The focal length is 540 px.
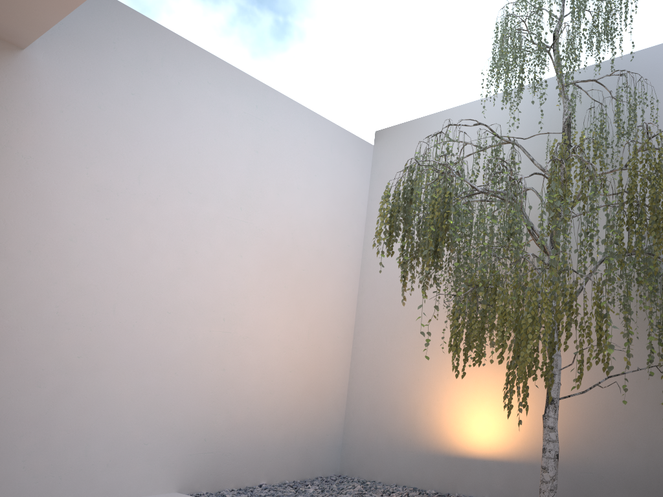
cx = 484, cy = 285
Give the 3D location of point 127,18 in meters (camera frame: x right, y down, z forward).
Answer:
(-2.43, -1.79, 3.65)

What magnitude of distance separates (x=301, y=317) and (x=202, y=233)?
3.57ft

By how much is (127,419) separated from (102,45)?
2.42 meters

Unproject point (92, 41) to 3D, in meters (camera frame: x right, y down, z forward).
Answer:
(-2.53, -1.56, 3.47)

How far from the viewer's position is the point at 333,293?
16.5 feet

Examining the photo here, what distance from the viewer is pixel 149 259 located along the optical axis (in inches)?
145

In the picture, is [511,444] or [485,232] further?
[511,444]

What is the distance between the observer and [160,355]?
146 inches

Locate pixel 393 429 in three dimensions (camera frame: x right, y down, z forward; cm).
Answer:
(-77, 125, 471)

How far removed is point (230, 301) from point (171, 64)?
5.74ft

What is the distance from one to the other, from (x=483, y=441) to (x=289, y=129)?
3.12 metres

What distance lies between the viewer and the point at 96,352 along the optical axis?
3.38m

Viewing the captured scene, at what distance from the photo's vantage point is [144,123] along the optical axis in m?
3.70

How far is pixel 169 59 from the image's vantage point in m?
3.87

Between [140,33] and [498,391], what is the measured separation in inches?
142

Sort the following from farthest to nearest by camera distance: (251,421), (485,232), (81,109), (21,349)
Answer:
(251,421) > (81,109) > (21,349) > (485,232)

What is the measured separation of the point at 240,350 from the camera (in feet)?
13.8

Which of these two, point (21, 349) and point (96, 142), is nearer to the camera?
point (21, 349)

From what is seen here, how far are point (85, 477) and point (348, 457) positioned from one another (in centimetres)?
205

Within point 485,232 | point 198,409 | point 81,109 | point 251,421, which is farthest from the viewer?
point 251,421

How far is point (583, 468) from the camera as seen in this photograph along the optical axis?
3745mm

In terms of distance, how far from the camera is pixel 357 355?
512 cm

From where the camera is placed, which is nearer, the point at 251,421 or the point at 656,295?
the point at 656,295
